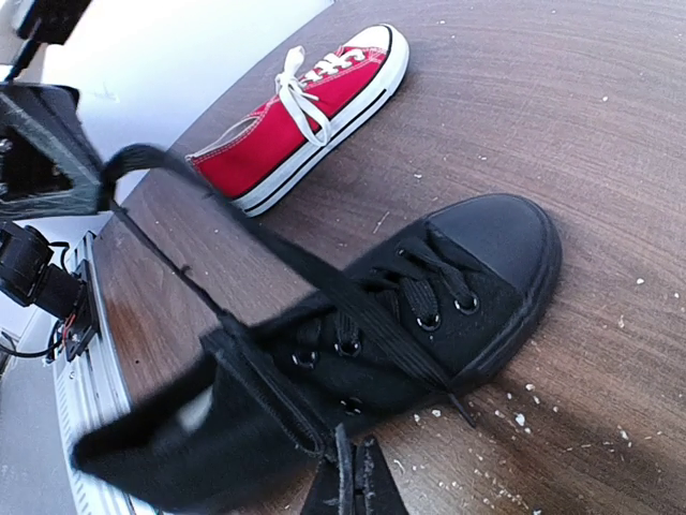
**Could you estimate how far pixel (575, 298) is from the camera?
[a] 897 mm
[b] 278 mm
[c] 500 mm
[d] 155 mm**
[d]

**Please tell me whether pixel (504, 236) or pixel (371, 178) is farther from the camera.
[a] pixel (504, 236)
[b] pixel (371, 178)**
[b]

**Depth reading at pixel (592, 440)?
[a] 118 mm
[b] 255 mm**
[a]

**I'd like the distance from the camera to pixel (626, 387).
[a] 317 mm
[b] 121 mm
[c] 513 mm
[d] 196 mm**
[b]

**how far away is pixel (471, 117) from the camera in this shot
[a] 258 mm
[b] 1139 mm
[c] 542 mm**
[a]

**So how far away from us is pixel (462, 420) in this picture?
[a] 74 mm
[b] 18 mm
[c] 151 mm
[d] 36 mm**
[c]

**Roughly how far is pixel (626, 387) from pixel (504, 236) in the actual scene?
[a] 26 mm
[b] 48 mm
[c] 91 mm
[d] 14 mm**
[c]

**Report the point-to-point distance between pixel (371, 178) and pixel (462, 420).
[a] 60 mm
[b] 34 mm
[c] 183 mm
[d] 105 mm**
[c]

